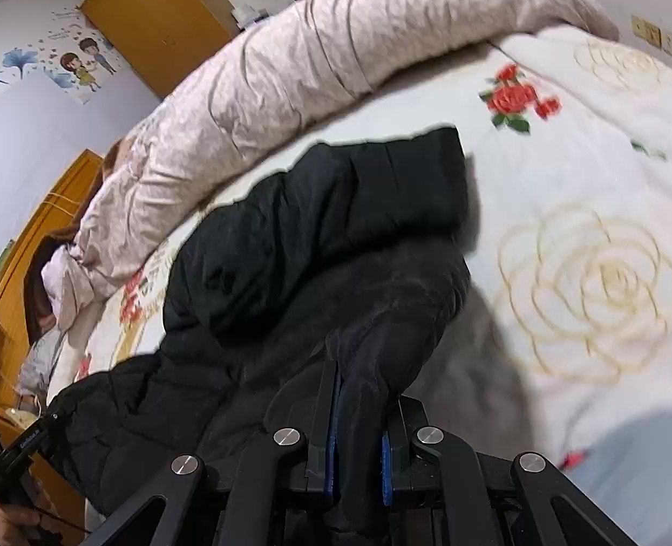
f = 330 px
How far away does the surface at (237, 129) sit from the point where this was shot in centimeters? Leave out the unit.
70.8
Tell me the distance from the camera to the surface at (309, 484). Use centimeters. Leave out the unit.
6.4
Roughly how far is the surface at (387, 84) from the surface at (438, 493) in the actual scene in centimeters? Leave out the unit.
77.9
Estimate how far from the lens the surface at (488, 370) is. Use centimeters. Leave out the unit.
25.1
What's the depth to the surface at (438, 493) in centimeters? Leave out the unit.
6.0
